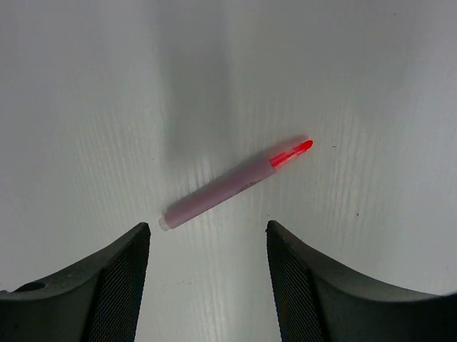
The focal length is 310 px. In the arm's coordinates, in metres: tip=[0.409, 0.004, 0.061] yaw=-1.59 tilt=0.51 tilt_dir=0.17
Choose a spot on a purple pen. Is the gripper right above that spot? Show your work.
Purple pen: at (203, 200)
Going straight down, the gripper lands at: (214, 190)
Error right in the picture ≈ -0.007 m
Error up in the picture ≈ -0.006 m
Picture right, in the arm's axes = (cos(yaw), sin(yaw)) = (cos(-1.59), sin(-1.59)) = (-0.019, -1.000)
Picture up, in the arm's axes = (-sin(yaw), cos(yaw)) = (1.000, -0.019)
Move = error right · picture right + error up · picture up = -0.007 · (-0.019, -1.000) + (-0.006) · (1.000, -0.019) = (-0.006, 0.007) m
New position = tip + move = (0.409, 0.004) + (-0.006, 0.007) = (0.403, 0.011) m
Distance to move = √((-0.006)² + 0.007²) = 0.009 m
Lined up (within 0.02 m)? 0.009 < 0.02, so yes
